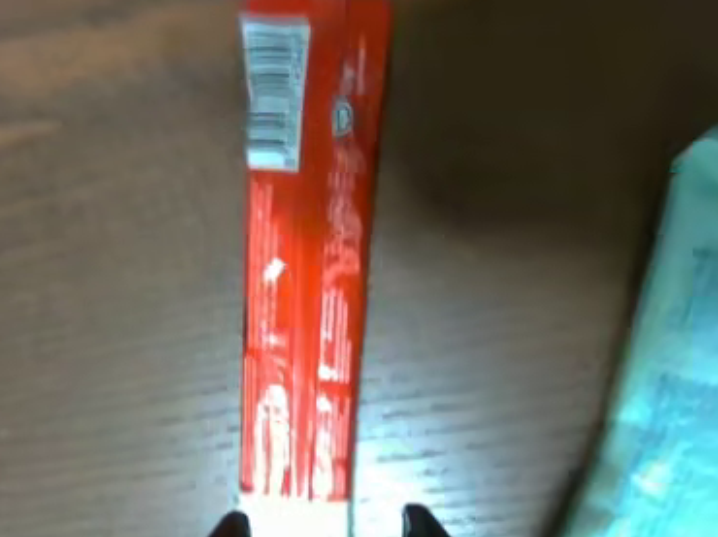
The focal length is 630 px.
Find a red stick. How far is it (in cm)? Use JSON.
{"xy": [305, 278], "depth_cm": 15.5}
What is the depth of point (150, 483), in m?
0.182
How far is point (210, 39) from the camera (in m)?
0.150
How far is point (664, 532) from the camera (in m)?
0.134
